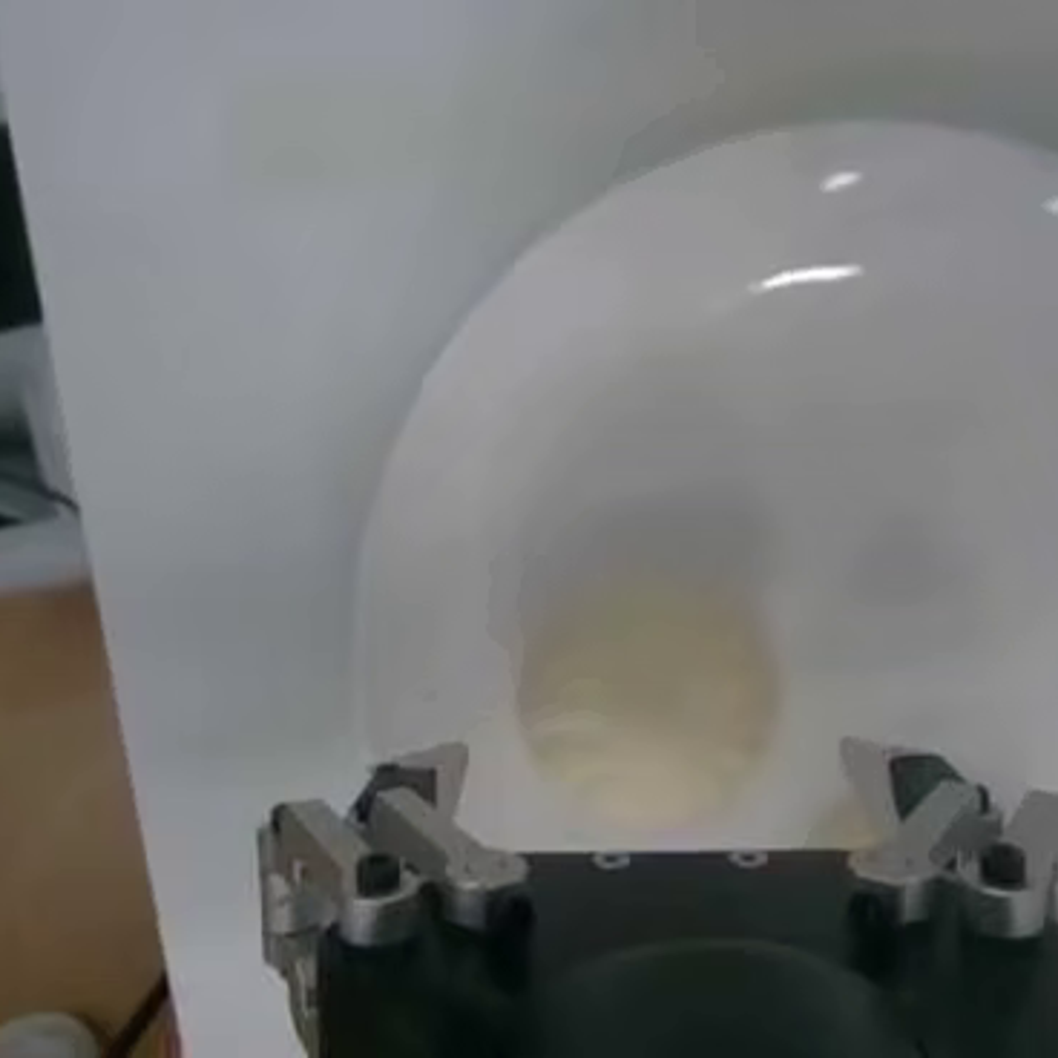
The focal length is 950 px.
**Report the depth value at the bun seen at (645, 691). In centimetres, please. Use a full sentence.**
The distance from the camera to the bun seen at (645, 691) is 30.9 centimetres.

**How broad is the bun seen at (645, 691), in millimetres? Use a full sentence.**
A gripper closing on the bun seen at (645, 691) needs an opening of about 80 millimetres.

